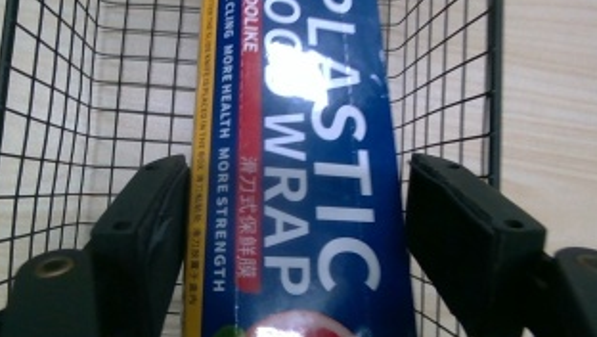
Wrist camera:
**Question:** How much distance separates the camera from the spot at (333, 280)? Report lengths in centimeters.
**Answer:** 7.8 cm

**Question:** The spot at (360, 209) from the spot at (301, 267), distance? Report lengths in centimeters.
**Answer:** 1.7 cm

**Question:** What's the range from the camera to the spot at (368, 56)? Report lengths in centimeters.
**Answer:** 9.6 cm

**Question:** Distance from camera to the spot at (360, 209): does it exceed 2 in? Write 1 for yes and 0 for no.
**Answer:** 1

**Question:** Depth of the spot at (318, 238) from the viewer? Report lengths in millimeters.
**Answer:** 79 mm

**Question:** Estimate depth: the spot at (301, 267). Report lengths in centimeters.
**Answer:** 7.7 cm

